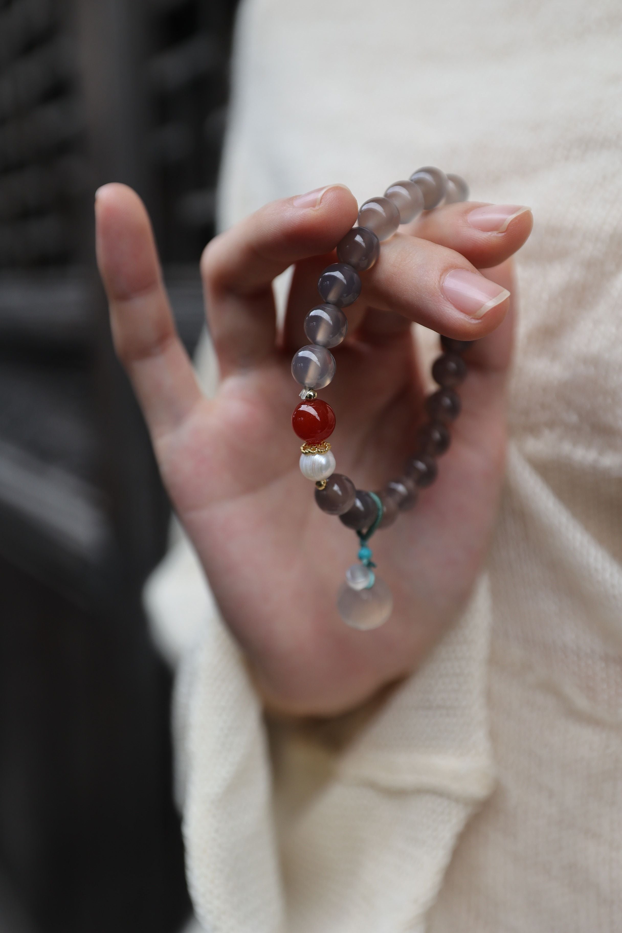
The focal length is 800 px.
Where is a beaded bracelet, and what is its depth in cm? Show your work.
Location: (322, 368)
Opposite edges: (352, 625), (392, 185)
Span in the image = √((392 − 352)² + (625 − 185)²) = 442 px
True span ≈ 9.0 cm
Depth = focal length × true span / span in the image = 800 × 9.0 / 442 = 16.3 cm
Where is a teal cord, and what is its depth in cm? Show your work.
Location: (367, 535)
Opposite edges: (367, 587), (375, 492)
Span in the image = √((375 − 367)² + (587 − 492)²) = 95 px
True span ≈ 2.1 cm
Depth = focal length × true span / span in the image = 800 × 2.1 / 95 = 17.7 cm
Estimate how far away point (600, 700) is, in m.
0.189
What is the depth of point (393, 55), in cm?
23.8
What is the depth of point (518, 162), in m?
0.196
